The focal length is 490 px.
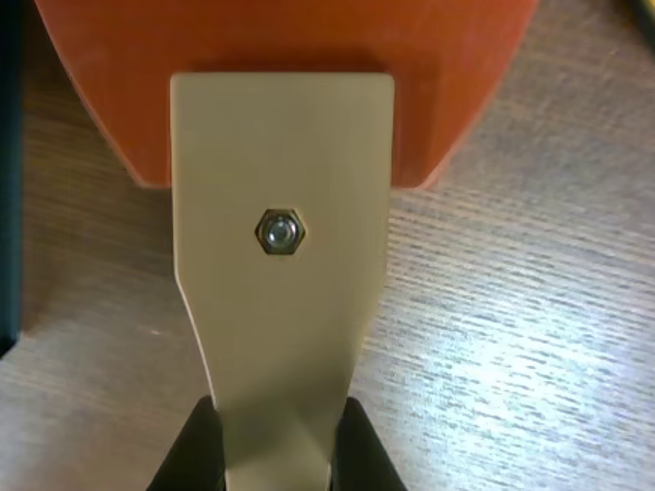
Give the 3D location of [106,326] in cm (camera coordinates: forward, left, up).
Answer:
(16.3, 7.7, -2.8)

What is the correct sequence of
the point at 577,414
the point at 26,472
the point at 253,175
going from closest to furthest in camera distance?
the point at 253,175 → the point at 577,414 → the point at 26,472

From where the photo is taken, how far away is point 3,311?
0.149 m

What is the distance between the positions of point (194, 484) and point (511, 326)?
0.394 feet

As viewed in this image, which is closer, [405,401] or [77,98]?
[77,98]

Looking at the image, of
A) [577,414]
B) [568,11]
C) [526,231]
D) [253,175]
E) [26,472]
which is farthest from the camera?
[26,472]

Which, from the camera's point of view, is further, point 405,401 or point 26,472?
point 26,472

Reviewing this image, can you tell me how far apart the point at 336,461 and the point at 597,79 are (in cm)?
11.4

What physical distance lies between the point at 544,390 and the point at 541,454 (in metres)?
0.027

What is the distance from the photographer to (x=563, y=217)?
5.61 inches

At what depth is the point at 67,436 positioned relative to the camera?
18.3 cm

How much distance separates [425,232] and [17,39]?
0.419 feet

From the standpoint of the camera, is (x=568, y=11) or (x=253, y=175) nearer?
(x=253, y=175)

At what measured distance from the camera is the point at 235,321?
0.068 metres

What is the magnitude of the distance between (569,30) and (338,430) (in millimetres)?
110

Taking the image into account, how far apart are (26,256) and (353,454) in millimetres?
135

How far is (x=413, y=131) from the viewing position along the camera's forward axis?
0.218ft

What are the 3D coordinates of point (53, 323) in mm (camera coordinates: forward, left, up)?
(163, 97, -27)

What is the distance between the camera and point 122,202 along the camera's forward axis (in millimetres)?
145

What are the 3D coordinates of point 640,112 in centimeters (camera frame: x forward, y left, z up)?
(13.1, -7.9, 3.4)

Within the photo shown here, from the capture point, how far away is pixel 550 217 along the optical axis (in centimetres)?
14.3

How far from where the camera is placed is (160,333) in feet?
0.534

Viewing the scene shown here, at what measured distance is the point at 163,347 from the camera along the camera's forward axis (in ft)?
0.541
